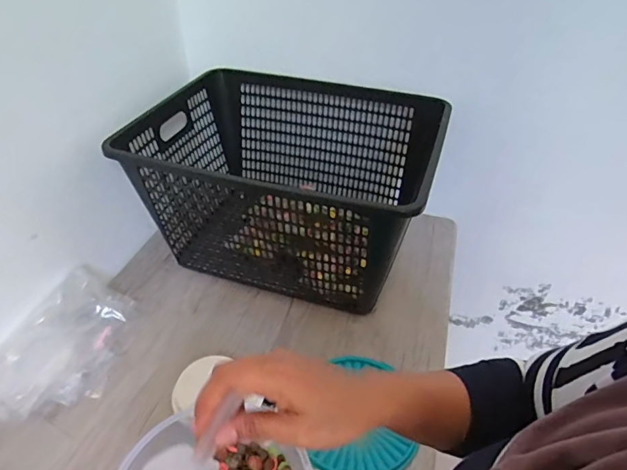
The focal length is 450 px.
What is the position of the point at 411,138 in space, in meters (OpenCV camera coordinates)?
(0.216, -0.213, 1.000)

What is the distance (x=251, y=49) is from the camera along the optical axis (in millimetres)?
1109

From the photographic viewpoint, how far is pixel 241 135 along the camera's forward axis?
1.114 metres

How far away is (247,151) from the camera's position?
113.2 centimetres

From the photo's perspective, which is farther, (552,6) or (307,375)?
(552,6)

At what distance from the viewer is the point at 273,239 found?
78.5 cm

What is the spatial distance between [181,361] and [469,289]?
2.768 feet

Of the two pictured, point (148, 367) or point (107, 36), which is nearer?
point (148, 367)

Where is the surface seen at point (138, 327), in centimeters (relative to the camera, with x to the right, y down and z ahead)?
(-32.8, 17.4, 84.8)

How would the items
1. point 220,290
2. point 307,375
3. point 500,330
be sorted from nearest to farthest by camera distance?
1. point 307,375
2. point 220,290
3. point 500,330

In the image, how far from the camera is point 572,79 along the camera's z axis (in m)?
0.736

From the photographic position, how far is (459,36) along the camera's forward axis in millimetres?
778

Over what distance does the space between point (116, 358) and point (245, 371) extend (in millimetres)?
590

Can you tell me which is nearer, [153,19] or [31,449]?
[31,449]

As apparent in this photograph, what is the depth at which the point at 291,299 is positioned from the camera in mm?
904

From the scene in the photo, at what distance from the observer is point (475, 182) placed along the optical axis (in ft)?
3.668

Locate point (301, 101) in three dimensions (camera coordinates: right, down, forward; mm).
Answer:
(-27, -302, 1024)

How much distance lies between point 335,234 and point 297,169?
1.439 feet

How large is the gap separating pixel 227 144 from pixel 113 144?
15.49 inches

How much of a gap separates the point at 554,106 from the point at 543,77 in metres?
0.088

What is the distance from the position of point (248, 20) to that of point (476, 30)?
1.635ft

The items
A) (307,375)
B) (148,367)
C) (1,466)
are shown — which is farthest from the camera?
(148,367)

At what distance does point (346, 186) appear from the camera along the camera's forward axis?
111.1 cm
